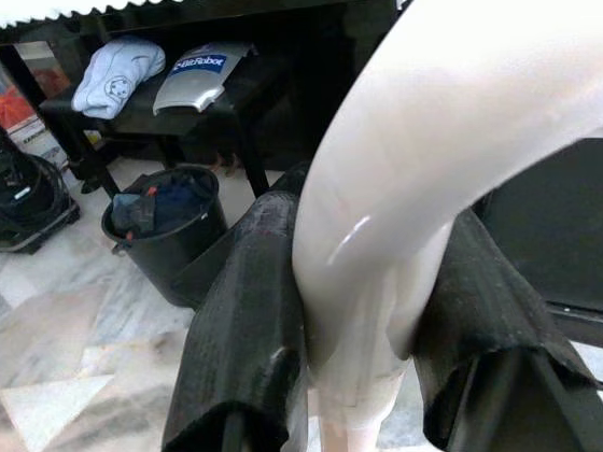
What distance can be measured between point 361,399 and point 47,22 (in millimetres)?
1355

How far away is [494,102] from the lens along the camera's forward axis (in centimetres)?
6.4

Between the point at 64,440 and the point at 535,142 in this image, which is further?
the point at 64,440

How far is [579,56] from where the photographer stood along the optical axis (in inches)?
2.35

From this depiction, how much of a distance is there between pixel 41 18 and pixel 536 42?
1.364 m

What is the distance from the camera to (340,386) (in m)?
0.083

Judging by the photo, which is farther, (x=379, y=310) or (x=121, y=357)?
(x=121, y=357)

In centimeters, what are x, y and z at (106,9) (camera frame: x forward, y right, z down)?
(100.5, -45.1, -50.1)

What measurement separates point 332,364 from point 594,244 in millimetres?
582

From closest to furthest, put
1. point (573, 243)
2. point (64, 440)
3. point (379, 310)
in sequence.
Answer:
1. point (379, 310)
2. point (573, 243)
3. point (64, 440)

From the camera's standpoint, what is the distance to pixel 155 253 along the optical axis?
3.284ft

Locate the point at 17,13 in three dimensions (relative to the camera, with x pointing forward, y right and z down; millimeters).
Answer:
(1144, -742, -557)

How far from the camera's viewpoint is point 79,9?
1.037 m

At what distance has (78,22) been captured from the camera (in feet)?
3.538

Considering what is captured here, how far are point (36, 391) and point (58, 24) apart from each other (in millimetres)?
923

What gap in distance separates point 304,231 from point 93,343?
1257 millimetres

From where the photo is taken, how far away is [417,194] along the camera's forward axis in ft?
0.228

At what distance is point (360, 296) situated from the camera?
0.205 ft

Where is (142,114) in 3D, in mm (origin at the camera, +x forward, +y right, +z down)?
(1041, -379, -267)

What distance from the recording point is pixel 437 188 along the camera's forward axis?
69 millimetres

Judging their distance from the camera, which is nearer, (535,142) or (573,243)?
(535,142)

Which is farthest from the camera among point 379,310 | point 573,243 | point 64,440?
point 64,440

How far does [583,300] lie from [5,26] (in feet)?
4.825
